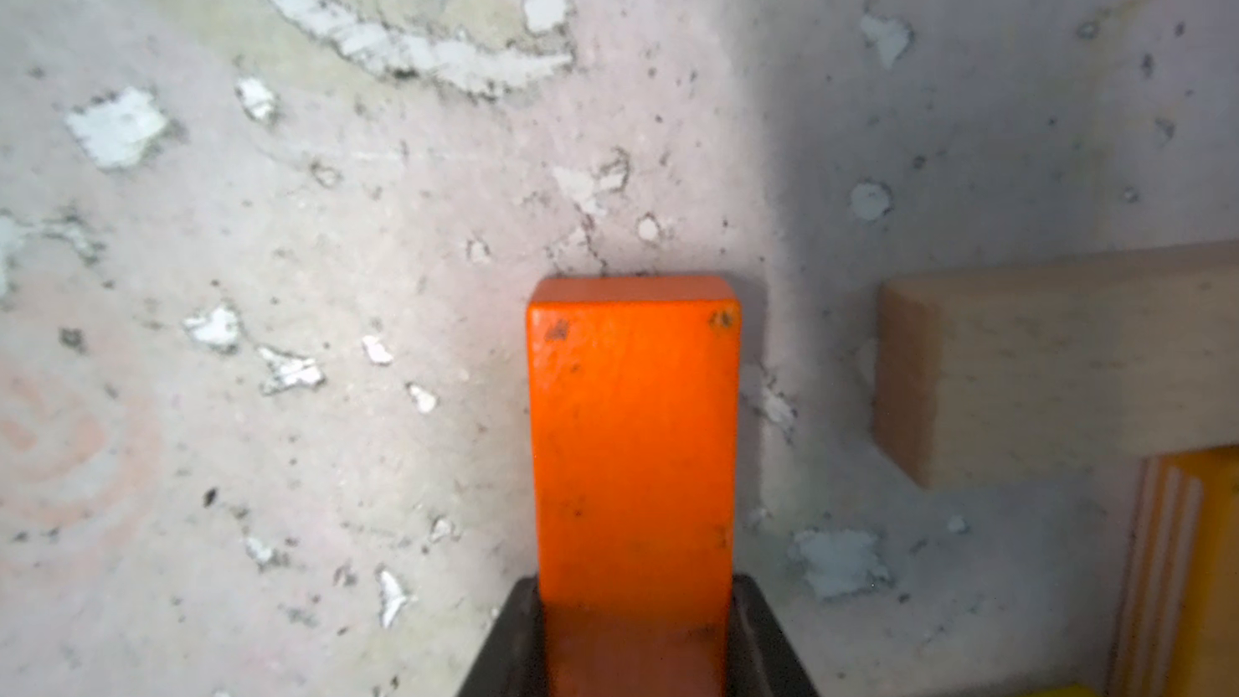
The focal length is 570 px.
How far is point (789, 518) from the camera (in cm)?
10.2
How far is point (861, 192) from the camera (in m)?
0.09
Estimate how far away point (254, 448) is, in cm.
8.7
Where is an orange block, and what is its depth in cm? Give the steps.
Pixel: (632, 342)
Edge pixels: (537, 520), (732, 518)
Span in the image = √((732 − 537)² + (520 − 518)²) = 195 px
Real span ≈ 2.8 cm
Distance = focal length × real span ÷ span in the image = 570 × 2.8 ÷ 195 = 8.2 cm
